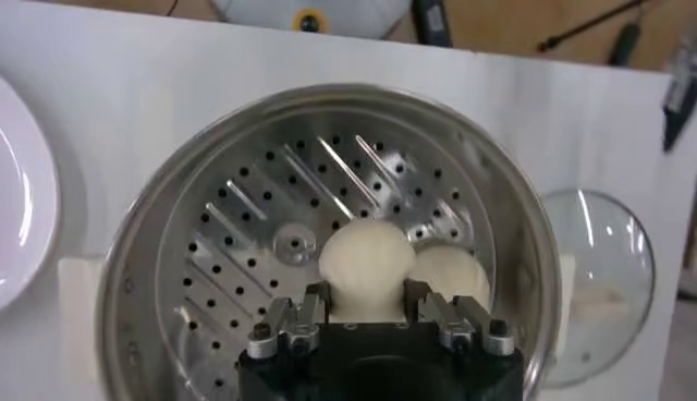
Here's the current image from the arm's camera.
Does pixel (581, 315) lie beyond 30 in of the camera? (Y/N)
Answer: N.
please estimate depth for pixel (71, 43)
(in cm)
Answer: 36.7 cm.
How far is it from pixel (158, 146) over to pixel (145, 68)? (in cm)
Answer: 8.4 cm.
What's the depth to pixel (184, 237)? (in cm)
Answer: 27.2 cm.
